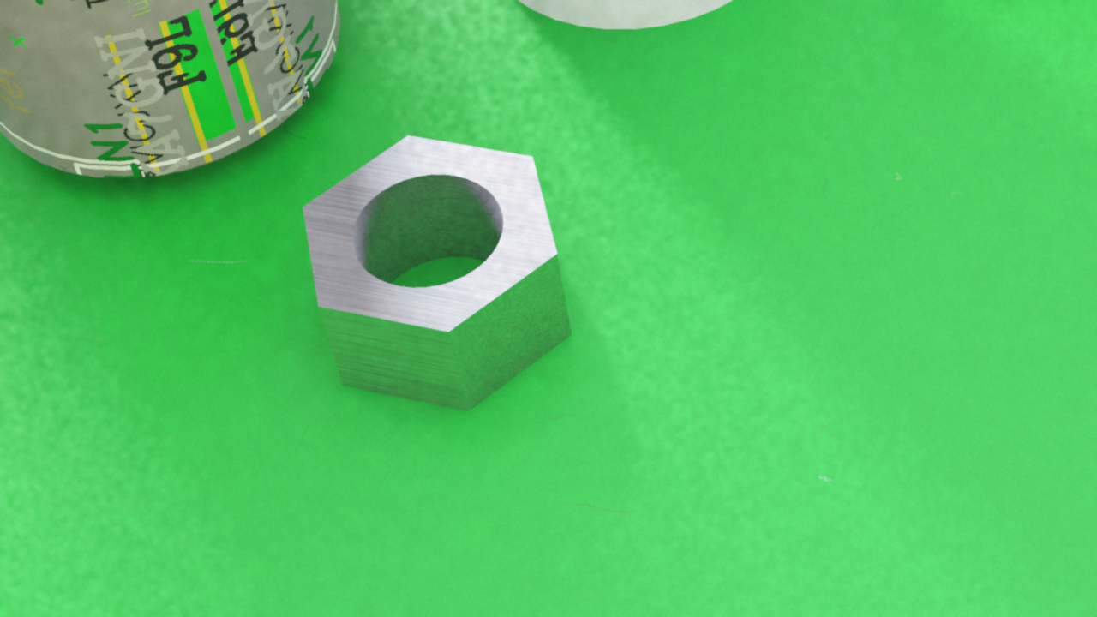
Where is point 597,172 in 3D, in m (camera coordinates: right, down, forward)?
(0.009, -0.024, 0.409)

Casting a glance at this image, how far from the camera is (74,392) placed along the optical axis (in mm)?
390

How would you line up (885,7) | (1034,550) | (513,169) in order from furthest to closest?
(885,7), (513,169), (1034,550)

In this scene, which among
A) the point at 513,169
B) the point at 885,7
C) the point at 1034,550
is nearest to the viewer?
the point at 1034,550

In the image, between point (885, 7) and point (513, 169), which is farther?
point (885, 7)

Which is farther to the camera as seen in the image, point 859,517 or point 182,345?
point 182,345

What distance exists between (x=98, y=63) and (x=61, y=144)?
0.078 ft

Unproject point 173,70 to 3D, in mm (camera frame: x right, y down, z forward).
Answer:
(-63, -40, 396)

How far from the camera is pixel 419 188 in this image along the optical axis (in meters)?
0.387

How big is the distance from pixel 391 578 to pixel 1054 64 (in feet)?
0.494

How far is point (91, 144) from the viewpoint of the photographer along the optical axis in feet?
1.338

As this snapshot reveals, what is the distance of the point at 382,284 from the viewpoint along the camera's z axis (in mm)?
370

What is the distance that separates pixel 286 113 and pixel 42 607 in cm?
10.3

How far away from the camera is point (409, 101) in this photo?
1.398 ft

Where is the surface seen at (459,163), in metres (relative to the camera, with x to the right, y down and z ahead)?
(-0.015, -0.024, 0.385)

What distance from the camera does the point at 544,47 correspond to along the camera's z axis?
1.414 ft

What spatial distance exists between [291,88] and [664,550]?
0.379 feet

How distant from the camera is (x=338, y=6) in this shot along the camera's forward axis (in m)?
0.435

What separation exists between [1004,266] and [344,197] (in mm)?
108

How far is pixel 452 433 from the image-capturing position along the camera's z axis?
375 mm

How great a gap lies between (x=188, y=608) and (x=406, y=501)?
37 millimetres

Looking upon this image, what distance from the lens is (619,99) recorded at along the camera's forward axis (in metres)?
0.420

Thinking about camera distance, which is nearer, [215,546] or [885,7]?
[215,546]
